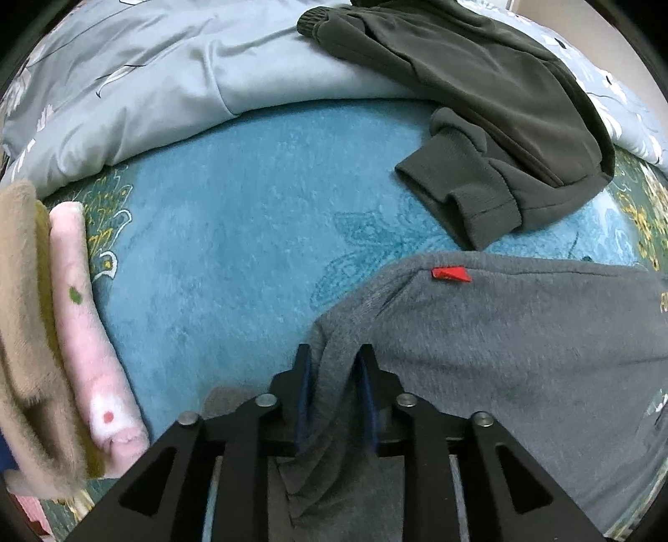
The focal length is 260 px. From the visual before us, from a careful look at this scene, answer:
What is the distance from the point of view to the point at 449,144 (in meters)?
0.128

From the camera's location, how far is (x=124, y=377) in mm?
114

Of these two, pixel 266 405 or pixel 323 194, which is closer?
pixel 266 405

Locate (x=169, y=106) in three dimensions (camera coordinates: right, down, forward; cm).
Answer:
(-12.8, -14.2, 13.2)

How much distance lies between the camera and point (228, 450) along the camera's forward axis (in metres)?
0.053

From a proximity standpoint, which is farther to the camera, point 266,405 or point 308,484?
point 308,484

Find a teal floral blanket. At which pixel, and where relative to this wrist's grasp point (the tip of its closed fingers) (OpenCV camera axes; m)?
[234,250], offset (-0.056, -0.055, 0.006)

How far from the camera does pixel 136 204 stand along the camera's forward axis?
0.151 m

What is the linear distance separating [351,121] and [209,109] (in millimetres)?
113

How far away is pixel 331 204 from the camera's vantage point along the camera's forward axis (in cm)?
13.9

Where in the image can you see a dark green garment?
(493,113)

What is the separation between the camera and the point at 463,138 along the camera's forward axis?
0.404ft

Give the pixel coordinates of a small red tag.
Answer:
(451, 274)

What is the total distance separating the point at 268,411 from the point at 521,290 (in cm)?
13.0

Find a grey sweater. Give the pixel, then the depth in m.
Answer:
(522, 334), 0.103 m

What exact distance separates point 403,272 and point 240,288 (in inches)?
3.28

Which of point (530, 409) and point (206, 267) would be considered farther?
point (206, 267)

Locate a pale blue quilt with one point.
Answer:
[167,84]

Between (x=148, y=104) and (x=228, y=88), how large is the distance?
0.234 ft

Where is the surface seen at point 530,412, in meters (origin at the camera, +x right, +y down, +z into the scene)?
(0.101, 0.064, 0.090)

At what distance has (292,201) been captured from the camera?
141 millimetres

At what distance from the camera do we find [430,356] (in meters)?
0.105
